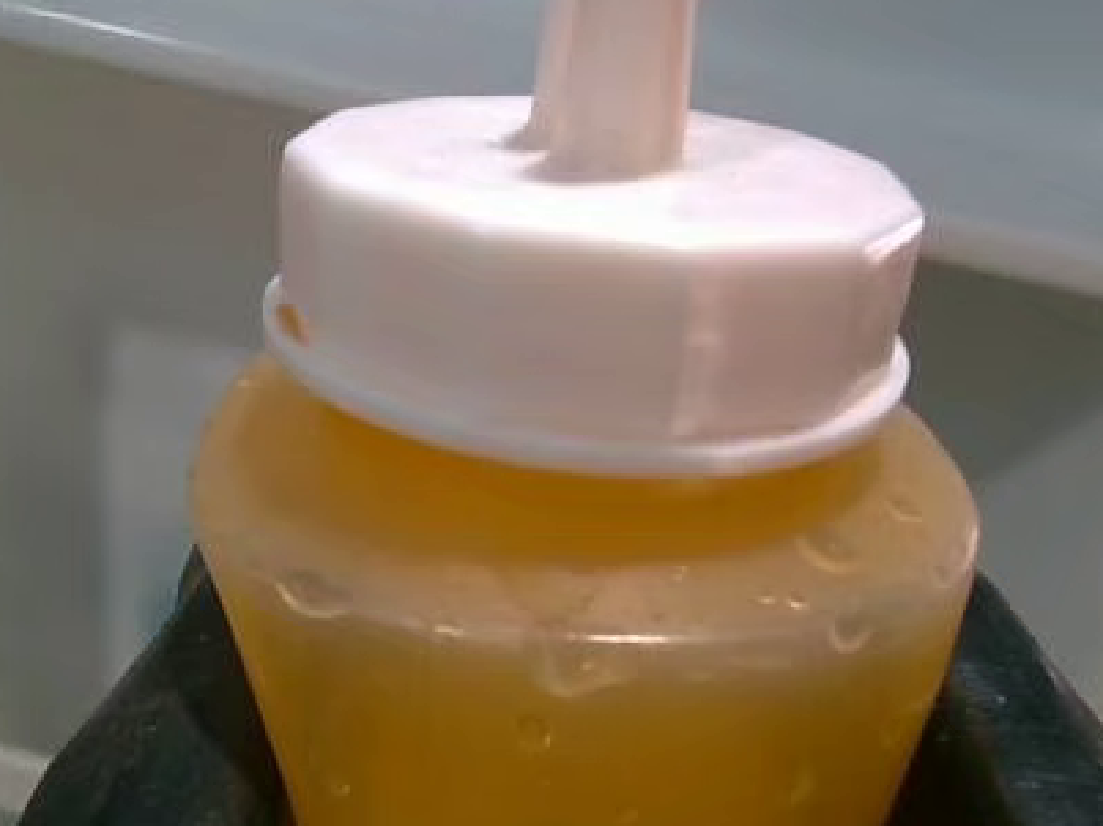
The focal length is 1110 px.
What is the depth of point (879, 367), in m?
0.064
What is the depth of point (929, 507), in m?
0.064
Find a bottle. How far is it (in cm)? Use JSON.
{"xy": [589, 540], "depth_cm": 5.6}
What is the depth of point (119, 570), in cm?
34.2
